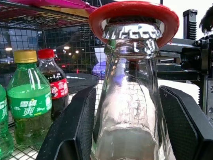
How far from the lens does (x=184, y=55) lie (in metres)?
0.141

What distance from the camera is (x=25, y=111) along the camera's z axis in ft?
0.763

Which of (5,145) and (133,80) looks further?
(5,145)

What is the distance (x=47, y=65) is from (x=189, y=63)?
243mm

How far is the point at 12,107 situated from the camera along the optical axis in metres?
0.235

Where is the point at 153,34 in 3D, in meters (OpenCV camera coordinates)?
(0.024, -0.023, 0.078)

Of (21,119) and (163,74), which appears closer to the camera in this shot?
(163,74)

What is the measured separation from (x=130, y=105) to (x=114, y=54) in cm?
3.0

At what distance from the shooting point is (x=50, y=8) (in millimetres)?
198

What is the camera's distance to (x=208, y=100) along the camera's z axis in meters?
0.139

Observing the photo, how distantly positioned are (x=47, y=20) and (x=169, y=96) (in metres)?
0.256

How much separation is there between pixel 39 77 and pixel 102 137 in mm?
195

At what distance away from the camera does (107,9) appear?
7.6 centimetres

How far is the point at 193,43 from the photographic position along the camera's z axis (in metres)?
0.144

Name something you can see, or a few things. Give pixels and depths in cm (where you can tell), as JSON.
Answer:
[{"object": "glass bottle", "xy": [130, 115]}, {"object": "red bottle opener", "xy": [134, 10], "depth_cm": 7.2}]

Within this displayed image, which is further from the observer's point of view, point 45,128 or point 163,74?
point 45,128

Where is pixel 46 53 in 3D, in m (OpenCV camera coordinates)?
(-0.110, -0.049, 0.292)

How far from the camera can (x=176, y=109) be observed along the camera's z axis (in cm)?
7.6
